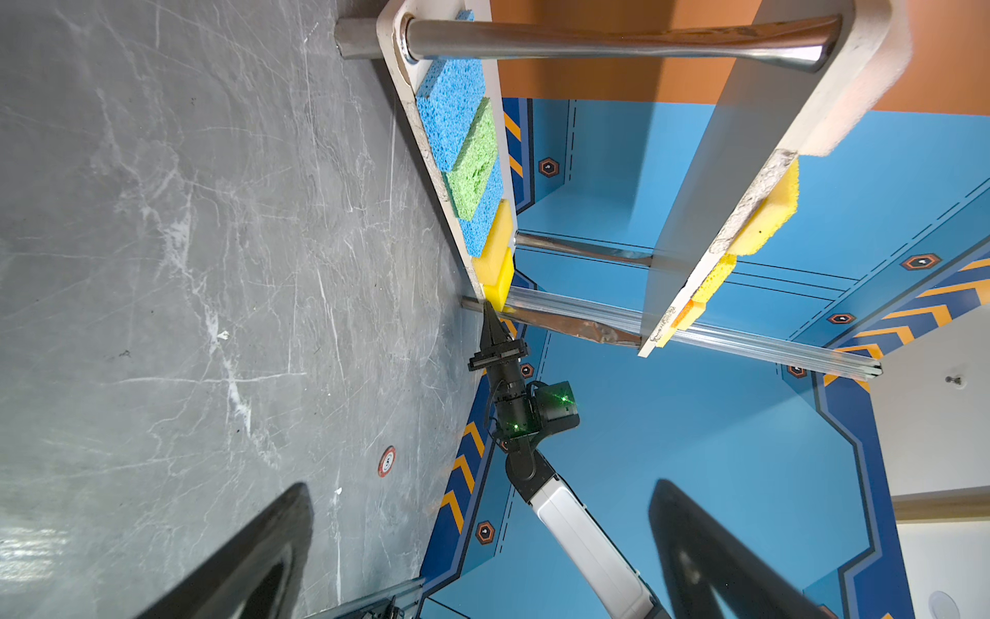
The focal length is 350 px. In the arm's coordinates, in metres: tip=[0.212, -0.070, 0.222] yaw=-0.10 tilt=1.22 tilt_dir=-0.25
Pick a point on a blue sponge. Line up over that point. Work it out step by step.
Blue sponge: at (476, 228)
Where the gripper would land: (22, 323)
Offset right in the picture ≈ 0.344 m
Offset up in the picture ≈ -0.084 m (measured parallel to the ground, though from here the point appears above the landing spot)
Picture right, in the arm's axes = (cos(yaw), sin(yaw)) = (cos(-0.10), sin(-0.10)) = (0.995, -0.100)
Picture up, in the arm's axes = (-sin(yaw), cos(yaw)) = (0.100, 0.995)
Move = offset right × picture right + offset up × picture up = 0.344 × (0.995, -0.100) + (-0.084) × (0.100, 0.995) = (0.334, -0.118) m
Target = tip + move = (0.212, -0.070) + (0.334, -0.118) = (0.546, -0.188) m
Distance to move = √(0.334² + (-0.118)²) = 0.354 m
Lined up to begin with (within 0.02 m)? 0.354 ≥ 0.02, so no
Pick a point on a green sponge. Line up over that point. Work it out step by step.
Green sponge: at (465, 179)
Where the gripper would land: (22, 323)
Offset right in the picture ≈ 0.306 m
Offset up in the picture ≈ -0.016 m (measured parallel to the ground, though from here the point appears above the landing spot)
Picture right, in the arm's axes = (cos(yaw), sin(yaw)) = (cos(-0.10), sin(-0.10)) = (0.995, -0.100)
Picture up, in the arm's axes = (-sin(yaw), cos(yaw)) = (0.100, 0.995)
Move = offset right × picture right + offset up × picture up = 0.306 × (0.995, -0.100) + (-0.016) × (0.100, 0.995) = (0.303, -0.047) m
Target = tip + move = (0.212, -0.070) + (0.303, -0.047) = (0.515, -0.117) m
Distance to move = √(0.303² + (-0.047)²) = 0.307 m
Lined up to begin with (within 0.02 m)? 0.307 ≥ 0.02, so no
